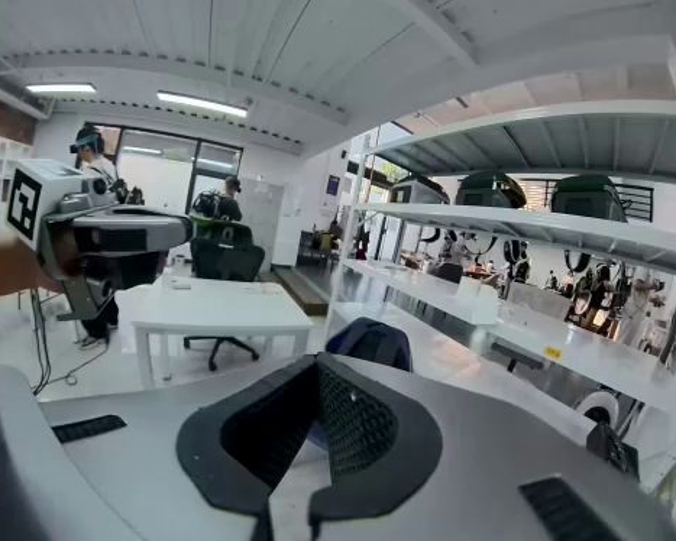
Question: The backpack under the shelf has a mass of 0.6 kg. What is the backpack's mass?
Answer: 0.6 kg

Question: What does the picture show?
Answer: A bright workshop or lab seen past a gripper, with white tables, white metal shelving, a dark office chair and people in the background.

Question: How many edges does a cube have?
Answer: Twelve edges

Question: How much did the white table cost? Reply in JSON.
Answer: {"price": null, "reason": "can't tell from the photo"}

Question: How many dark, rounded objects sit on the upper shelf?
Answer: Three

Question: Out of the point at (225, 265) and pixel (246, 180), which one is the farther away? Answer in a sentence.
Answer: Of the point at (225, 265) and pixel (246, 180), the one sitting further away is pixel (246, 180).

